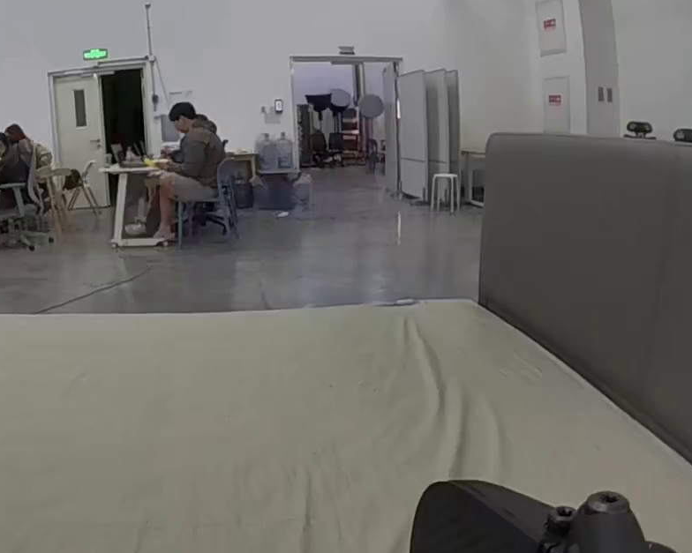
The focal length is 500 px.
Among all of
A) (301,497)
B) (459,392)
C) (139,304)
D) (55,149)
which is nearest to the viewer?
(301,497)

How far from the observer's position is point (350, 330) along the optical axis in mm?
1349

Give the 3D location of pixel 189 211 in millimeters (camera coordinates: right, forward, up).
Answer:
(-1447, 4512, 614)

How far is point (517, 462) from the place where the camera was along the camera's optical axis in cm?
80.9

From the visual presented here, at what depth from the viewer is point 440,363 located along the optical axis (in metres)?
1.166

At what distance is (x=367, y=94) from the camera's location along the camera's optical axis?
24.490ft

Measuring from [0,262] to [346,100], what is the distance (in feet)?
18.197

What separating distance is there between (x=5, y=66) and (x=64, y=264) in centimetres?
416.2

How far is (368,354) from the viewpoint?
47.39 inches

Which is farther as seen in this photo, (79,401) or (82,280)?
(82,280)

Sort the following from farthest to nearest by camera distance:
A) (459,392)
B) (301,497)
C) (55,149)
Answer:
(55,149)
(459,392)
(301,497)

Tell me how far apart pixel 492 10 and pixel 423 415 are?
25.910 feet

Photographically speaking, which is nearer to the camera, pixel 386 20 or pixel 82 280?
pixel 82 280

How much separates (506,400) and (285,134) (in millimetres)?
6376

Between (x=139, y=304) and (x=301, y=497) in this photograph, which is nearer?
(x=301, y=497)

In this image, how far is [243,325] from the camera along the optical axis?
1.344 m

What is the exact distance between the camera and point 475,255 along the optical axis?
4.332m

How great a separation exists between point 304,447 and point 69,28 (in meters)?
7.038

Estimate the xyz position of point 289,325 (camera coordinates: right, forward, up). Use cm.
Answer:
(-14.8, 135.6, -13.3)

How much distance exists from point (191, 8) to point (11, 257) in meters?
4.354

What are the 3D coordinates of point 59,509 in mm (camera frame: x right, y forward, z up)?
(-378, 586, -348)

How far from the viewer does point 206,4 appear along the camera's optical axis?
6.078 m

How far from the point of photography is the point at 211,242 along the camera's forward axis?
448.8cm
